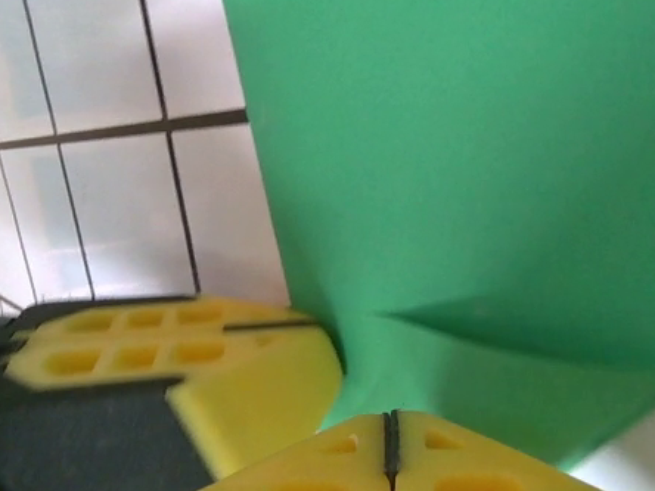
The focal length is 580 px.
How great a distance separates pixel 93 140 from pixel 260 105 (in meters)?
0.11

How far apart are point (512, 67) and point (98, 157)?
0.17 metres

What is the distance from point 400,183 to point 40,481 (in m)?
0.08

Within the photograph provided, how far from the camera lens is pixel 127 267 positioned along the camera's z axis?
22.6 cm

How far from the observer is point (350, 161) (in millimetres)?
118

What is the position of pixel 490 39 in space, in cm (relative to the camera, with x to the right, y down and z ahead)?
(2.5, -3.2, 8.7)

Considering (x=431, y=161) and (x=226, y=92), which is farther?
(x=226, y=92)

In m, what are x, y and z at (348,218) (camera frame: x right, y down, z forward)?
(0.005, -0.006, 0.123)

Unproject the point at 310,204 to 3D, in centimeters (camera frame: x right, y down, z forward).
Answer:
(-0.4, -0.9, 13.2)

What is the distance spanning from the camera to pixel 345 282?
129 millimetres

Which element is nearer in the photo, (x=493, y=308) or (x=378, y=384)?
(x=493, y=308)

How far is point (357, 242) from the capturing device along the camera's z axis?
123 millimetres

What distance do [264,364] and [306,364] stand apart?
0.01m

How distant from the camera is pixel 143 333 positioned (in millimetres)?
133

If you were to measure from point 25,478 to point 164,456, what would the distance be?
0.02 m

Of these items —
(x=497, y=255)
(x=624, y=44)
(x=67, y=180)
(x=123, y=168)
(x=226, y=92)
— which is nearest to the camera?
(x=624, y=44)

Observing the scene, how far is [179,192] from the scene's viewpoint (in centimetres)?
17.9

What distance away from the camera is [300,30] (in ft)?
0.39

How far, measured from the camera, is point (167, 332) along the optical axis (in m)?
0.13

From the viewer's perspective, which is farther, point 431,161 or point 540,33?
point 431,161

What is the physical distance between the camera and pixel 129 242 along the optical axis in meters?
0.22

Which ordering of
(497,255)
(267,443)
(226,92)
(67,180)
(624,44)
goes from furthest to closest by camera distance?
(67,180), (226,92), (267,443), (497,255), (624,44)
